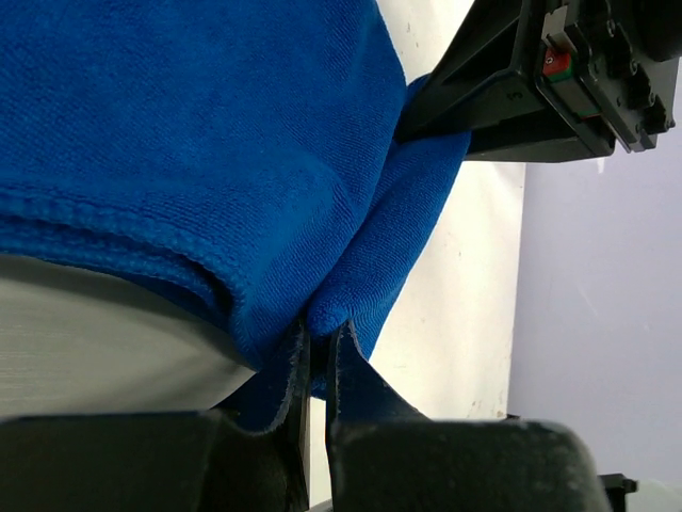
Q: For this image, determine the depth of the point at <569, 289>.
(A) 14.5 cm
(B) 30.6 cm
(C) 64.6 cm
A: C
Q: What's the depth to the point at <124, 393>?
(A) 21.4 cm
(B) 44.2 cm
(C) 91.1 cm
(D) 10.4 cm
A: D
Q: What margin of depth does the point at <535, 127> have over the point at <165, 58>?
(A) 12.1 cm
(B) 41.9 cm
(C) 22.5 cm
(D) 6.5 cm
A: D
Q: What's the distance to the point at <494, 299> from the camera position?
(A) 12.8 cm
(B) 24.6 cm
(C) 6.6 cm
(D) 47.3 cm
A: D
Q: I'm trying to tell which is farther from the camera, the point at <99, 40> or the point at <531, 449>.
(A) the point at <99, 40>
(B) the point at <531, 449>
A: A
